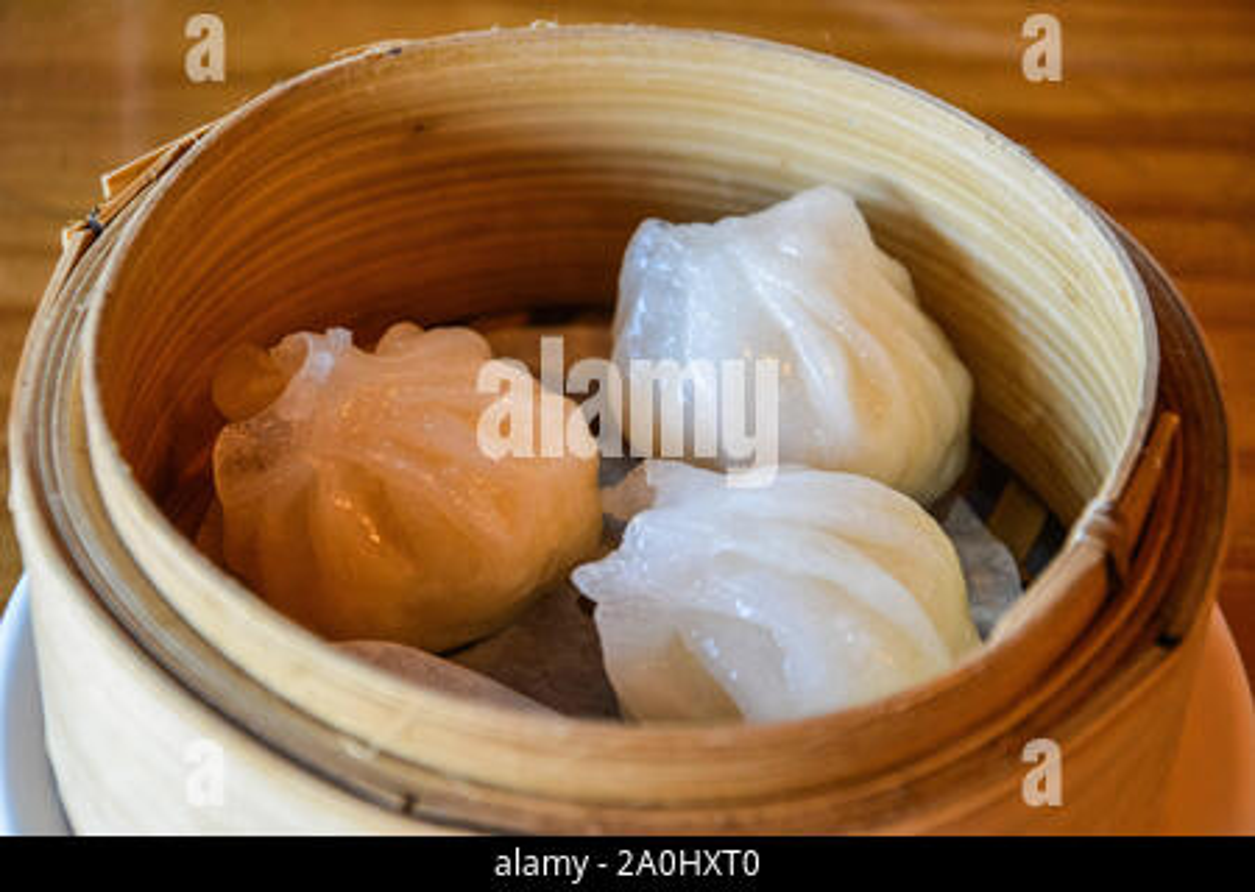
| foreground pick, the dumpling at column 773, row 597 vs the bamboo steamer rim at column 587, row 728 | The bamboo steamer rim. |
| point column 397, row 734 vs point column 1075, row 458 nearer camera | Point column 397, row 734. |
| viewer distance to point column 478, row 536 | 345 millimetres. |
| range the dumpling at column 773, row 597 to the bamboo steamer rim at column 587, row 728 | 76 millimetres. |
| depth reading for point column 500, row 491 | 350 millimetres. |
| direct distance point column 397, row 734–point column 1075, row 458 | 143 millimetres. |
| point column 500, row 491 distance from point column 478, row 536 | 9 millimetres. |
